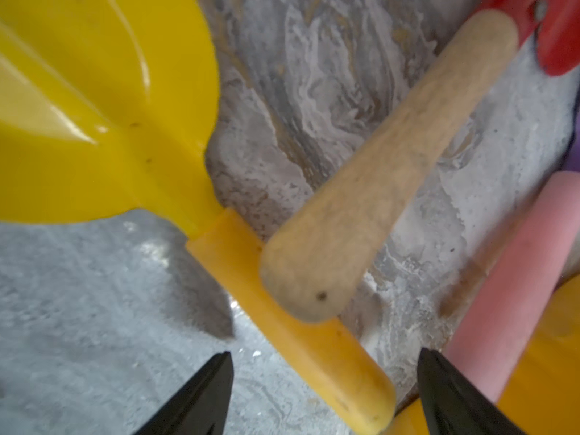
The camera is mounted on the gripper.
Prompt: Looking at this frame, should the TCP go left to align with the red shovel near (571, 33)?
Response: No

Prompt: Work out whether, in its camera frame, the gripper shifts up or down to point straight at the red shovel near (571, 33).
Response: Up

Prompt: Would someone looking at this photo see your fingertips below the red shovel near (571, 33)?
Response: Yes

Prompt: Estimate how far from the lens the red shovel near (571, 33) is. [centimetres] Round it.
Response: 8 cm

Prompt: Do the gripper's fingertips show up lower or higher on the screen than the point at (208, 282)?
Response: Lower

